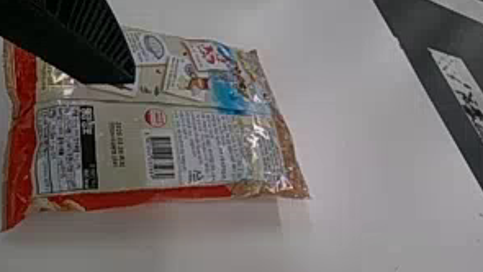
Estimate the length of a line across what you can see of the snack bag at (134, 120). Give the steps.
Real span ≈ 20.4 cm
Endpoints: (10, 134), (277, 106)
Span in the image = √((277 − 10)² + (134 − 106)²) = 268 px
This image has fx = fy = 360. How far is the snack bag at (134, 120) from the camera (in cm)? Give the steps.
Distance from the camera = focal length × real span / span in the image = 360 × 20.4 / 268 = 27.4 cm
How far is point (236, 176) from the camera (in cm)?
26.7
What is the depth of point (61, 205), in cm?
22.0
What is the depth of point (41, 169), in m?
0.216
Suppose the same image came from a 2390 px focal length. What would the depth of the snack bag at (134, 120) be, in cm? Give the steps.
Distance from the camera = focal length × real span / span in the image = 2390 × 20.4 / 268 = 181.9 cm
